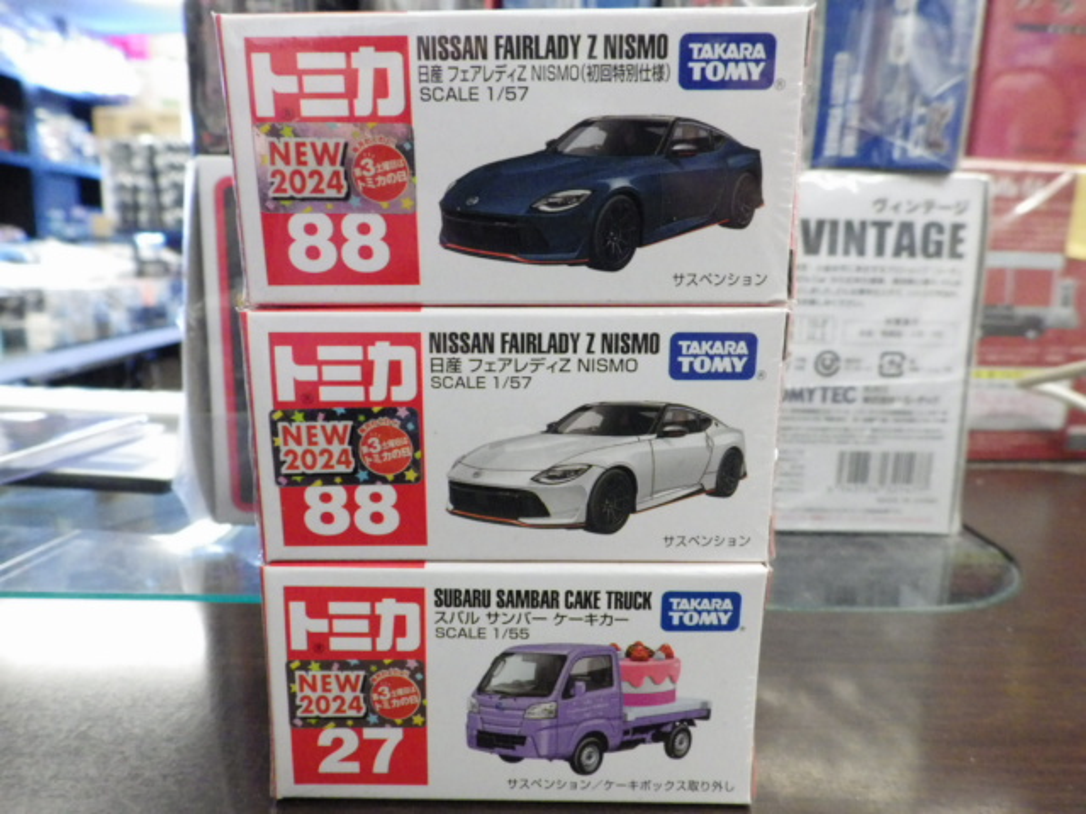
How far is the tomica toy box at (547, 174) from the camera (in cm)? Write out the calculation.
Edge pixels: (232, 156), (800, 156)
True size ≈ 9.3 cm
Size in the image = 800 - 232 = 568 px
Focal length ≈ 780 px
Depth = focal length × true size / size in the image = 780 × 9.3 / 568 = 12.8 cm
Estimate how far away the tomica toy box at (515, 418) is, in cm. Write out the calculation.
Edge pixels: (251, 435), (778, 435)
True size ≈ 9.3 cm
Size in the image = 778 - 251 = 527 px
Depth = focal length × true size / size in the image = 780 × 9.3 / 527 = 13.8 cm
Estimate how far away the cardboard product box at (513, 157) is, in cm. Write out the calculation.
Edge pixels: (233, 161), (801, 153)
True size ≈ 9.4 cm
Size in the image = √((801 - 233)² + (161 - 153)²) = 568 px
Depth = focal length × true size / size in the image = 780 × 9.4 / 568 = 12.9 cm
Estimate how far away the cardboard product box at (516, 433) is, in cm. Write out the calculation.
Edge pixels: (250, 436), (778, 433)
True size ≈ 9.3 cm
Size in the image = √((778 - 250)² + (436 - 433)²) = 528 px
Depth = focal length × true size / size in the image = 780 × 9.3 / 528 = 13.7 cm
